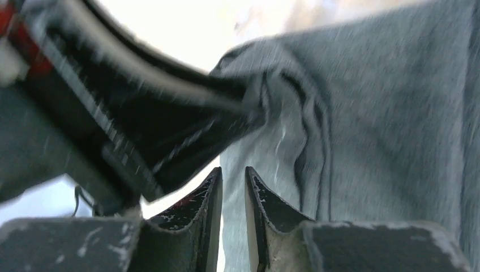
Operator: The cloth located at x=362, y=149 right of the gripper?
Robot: Yes
